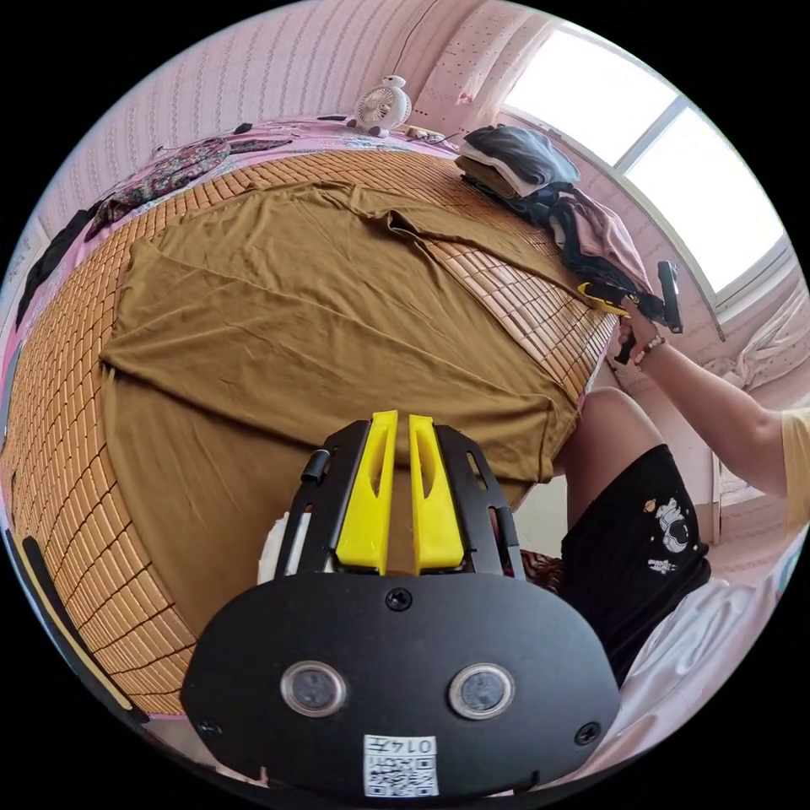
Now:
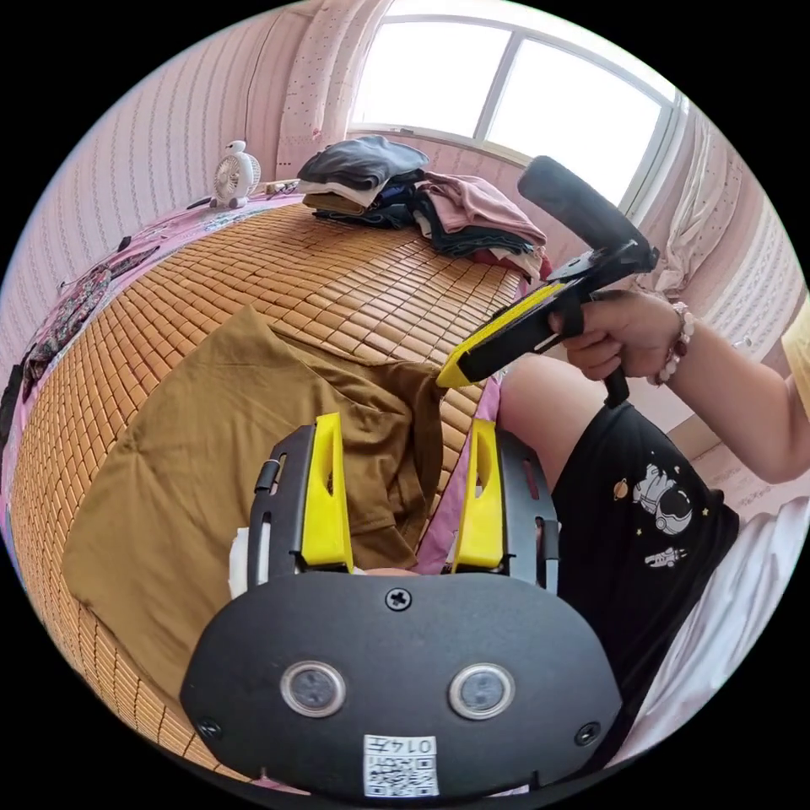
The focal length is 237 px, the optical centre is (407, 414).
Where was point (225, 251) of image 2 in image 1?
[375, 172]
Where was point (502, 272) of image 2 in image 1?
[607, 307]
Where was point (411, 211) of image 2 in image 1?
[549, 215]
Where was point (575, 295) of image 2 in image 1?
moved
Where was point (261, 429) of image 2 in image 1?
[424, 348]
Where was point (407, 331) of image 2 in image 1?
[539, 323]
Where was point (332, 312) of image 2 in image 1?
[485, 278]
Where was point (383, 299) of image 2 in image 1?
[523, 287]
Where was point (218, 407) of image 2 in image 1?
[382, 311]
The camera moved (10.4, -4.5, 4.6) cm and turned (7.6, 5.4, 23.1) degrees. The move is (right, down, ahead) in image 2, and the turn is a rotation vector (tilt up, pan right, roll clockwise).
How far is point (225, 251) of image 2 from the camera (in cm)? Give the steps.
Same point in image 1: (375, 172)
Lens distortion: too large to triangulate
Depth ≈ 35.5 cm
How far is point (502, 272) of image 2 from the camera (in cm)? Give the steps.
Same point in image 1: (607, 307)
Lens distortion: too large to triangulate
Depth ≈ 47.7 cm
